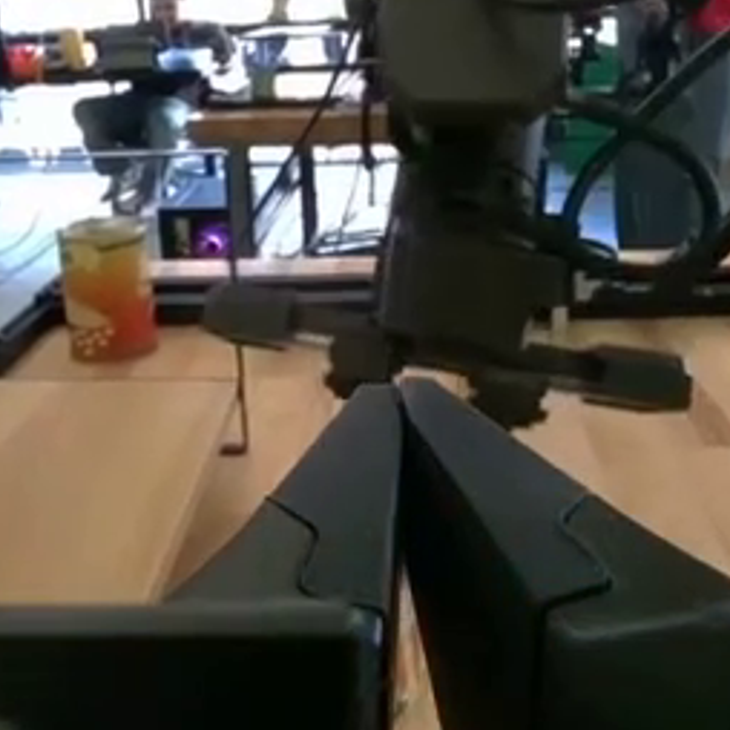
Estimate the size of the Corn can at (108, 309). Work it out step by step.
Real size ≈ 10.7 cm
Edges: (98, 218), (115, 361)
Size in the image = √((115 - 98)² + (361 - 218)²) = 144 px
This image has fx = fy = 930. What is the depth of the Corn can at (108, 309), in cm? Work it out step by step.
Depth = focal length × real size / size in the image = 930 × 10.7 / 144 = 69.1 cm
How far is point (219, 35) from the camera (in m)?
3.549
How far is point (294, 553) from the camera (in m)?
0.065
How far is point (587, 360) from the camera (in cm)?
35.2
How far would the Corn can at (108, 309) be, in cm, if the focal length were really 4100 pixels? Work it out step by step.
Depth = focal length × real size / size in the image = 4100 × 10.7 / 144 = 304.7 cm
